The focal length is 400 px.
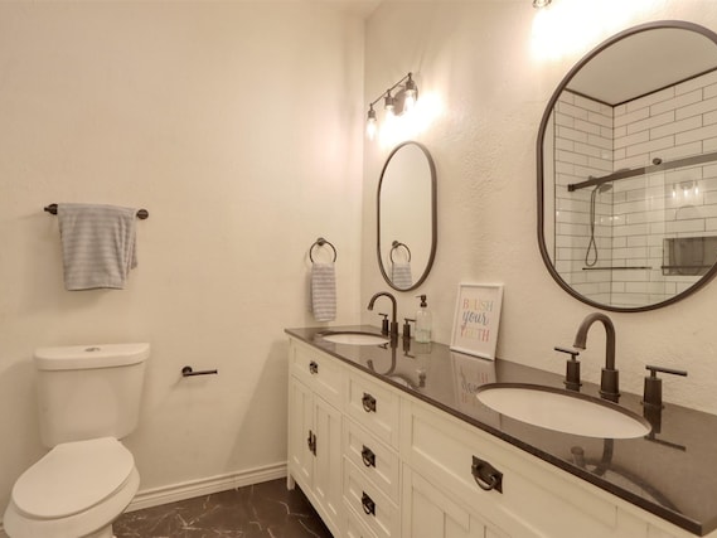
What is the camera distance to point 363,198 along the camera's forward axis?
2.44 meters

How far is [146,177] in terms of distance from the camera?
1919 millimetres

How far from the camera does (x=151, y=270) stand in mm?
1924

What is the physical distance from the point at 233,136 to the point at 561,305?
1764 millimetres

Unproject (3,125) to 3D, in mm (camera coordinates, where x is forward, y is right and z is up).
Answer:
(1682, -1502, 607)

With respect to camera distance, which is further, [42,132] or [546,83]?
[42,132]

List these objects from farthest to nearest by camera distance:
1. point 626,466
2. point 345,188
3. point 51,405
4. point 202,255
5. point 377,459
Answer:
1. point 345,188
2. point 202,255
3. point 51,405
4. point 377,459
5. point 626,466

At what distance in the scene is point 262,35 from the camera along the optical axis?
217 cm

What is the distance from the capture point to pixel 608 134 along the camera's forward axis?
3.71ft

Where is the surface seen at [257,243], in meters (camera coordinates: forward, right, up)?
(2.16, -0.55, 0.14)

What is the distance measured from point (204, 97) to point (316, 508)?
2.03m

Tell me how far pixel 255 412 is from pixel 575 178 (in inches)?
74.4

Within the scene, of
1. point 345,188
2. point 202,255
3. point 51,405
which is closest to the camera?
point 51,405

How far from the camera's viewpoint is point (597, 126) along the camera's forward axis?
1163mm

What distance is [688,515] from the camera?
1.70 feet

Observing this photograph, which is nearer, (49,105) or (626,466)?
(626,466)

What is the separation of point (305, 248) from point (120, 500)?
1.39 meters

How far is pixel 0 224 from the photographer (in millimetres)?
1676

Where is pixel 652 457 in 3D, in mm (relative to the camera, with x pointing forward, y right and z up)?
(684, 509, -328)

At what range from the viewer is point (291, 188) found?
224 centimetres

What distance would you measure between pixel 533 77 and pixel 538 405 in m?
1.07

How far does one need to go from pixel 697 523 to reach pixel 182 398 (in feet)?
6.65

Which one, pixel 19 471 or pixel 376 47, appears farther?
pixel 376 47
